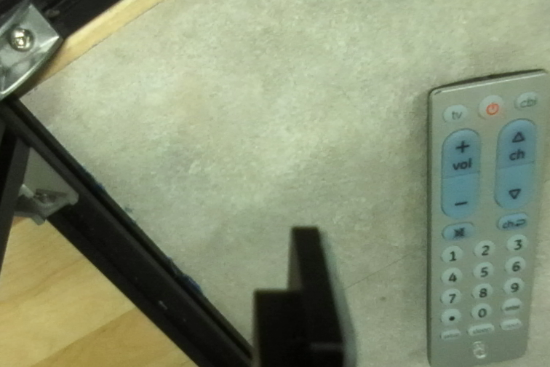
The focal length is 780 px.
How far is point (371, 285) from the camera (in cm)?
38.4
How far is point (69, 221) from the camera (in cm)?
32.1
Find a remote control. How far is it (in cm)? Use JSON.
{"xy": [487, 110], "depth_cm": 30.8}
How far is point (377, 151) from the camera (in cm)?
33.7
